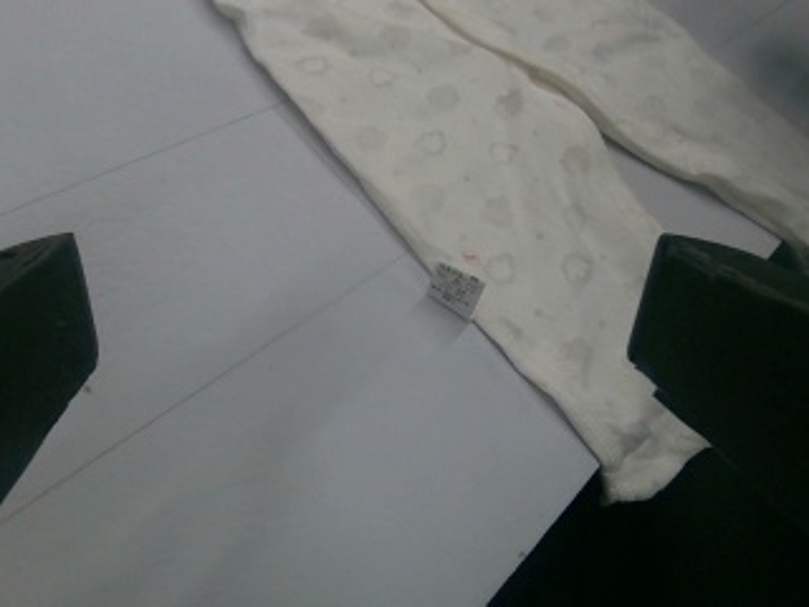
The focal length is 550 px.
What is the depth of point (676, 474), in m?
0.20
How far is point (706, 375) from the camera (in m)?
0.08
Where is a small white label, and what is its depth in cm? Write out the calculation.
Location: (456, 289)
Endpoints: (431, 279), (476, 301)
Size in the image = √((476 - 431)² + (301 - 279)²) = 50 px
Actual size ≈ 1.9 cm
Depth = focal length × actual size / size in the image = 550 × 1.9 / 50 = 20.9 cm
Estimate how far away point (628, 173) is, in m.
0.28
